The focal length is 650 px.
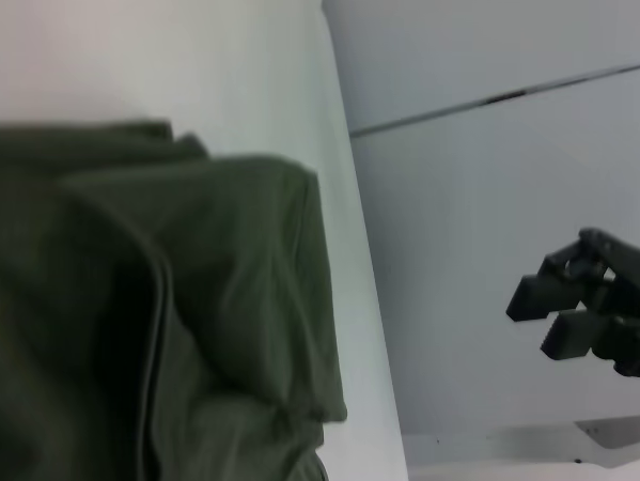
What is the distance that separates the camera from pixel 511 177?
72.8cm

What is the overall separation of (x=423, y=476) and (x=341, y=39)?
5.353 feet

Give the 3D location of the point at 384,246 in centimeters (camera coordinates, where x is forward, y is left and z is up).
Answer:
(77.3, -7.6, -0.7)

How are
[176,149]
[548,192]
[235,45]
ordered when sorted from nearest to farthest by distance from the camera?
[176,149] → [235,45] → [548,192]

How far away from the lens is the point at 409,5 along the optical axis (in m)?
0.755

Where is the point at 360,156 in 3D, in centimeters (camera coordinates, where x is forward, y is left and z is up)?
(77.6, -4.8, 10.0)

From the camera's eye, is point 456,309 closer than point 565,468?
Yes

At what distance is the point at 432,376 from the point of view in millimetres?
762

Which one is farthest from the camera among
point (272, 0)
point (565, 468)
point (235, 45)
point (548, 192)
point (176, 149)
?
point (565, 468)

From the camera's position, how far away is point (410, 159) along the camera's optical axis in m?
0.760

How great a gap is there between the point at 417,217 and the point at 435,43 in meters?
0.199

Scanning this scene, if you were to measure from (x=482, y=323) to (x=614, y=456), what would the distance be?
131.9 centimetres

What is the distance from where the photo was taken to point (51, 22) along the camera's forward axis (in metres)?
0.272

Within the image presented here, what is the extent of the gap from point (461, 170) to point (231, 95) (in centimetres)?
37.5

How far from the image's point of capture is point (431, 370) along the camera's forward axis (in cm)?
76.2

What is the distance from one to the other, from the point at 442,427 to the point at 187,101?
53.6cm

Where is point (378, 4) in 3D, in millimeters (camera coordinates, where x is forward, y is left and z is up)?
(766, -68, 275)

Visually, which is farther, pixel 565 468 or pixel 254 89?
pixel 565 468

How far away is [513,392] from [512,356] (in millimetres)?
41

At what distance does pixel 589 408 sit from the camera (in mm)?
720

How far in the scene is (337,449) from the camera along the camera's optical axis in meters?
0.514

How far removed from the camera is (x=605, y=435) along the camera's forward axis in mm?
1806

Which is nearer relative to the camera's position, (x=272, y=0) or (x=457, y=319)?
(x=272, y=0)
